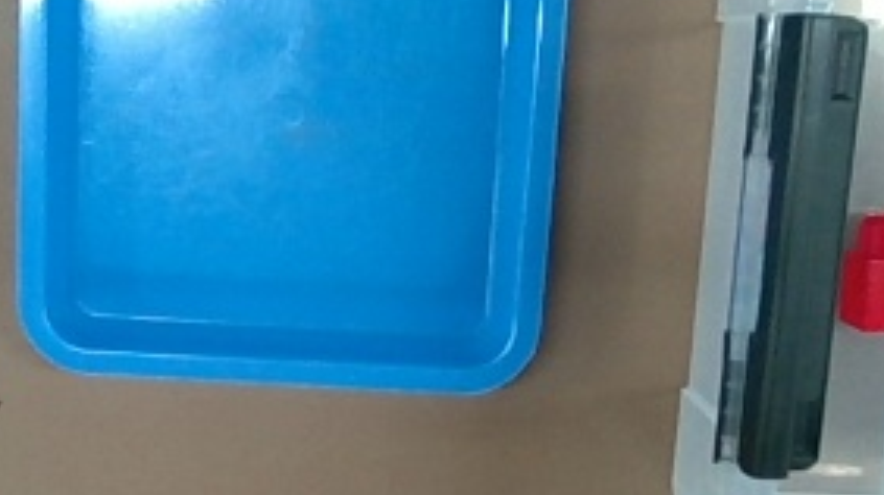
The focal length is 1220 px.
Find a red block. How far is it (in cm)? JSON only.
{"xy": [879, 267], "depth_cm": 59.3}
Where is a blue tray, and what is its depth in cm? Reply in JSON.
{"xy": [51, 23], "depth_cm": 59.2}
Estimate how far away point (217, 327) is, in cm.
63.6
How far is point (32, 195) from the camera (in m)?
0.605
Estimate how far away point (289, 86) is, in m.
0.615
